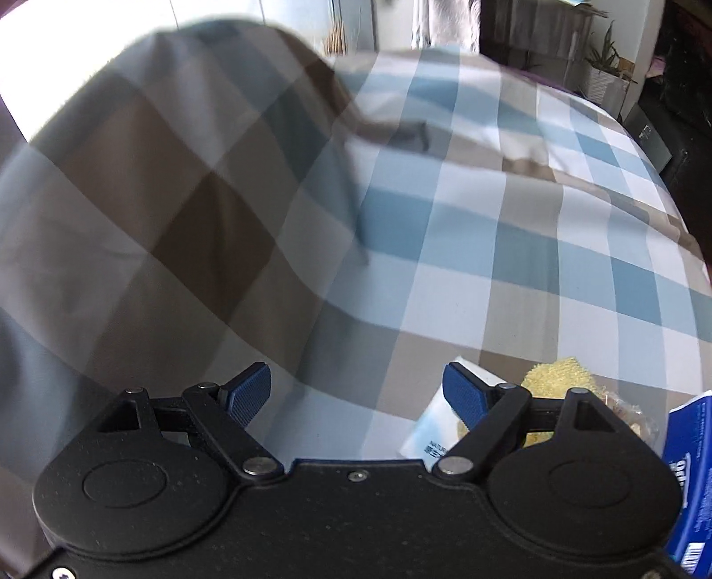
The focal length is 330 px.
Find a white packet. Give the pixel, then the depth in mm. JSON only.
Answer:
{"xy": [429, 430], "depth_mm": 181}

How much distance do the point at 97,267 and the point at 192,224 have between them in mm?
56

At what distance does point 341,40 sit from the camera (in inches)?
34.34

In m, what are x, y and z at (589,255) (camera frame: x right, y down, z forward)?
(0.219, -0.034, 0.261)

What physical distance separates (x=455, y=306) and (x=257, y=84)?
22.4 centimetres

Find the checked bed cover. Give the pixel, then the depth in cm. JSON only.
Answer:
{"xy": [490, 231], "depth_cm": 28.0}

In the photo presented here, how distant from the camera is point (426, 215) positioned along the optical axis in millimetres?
288

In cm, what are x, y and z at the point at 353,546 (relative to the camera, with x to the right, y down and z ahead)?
(-0.1, 4.0, 4.1)

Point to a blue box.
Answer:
(690,472)

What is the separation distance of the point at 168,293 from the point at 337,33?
3.657ft

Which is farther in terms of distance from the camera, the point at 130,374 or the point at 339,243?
the point at 339,243

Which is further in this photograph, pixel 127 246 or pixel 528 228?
pixel 528 228

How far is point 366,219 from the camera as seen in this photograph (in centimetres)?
29.2

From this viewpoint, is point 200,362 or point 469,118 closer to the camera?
point 200,362

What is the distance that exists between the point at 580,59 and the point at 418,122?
613 millimetres

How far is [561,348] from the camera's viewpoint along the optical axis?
0.728 ft

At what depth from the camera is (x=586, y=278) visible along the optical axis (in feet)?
0.819

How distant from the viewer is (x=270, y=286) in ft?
0.654

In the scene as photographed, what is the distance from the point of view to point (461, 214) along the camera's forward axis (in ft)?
0.933

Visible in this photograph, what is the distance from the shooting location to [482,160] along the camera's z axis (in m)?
0.326

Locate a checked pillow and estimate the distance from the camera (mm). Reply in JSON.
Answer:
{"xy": [155, 200], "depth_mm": 135}
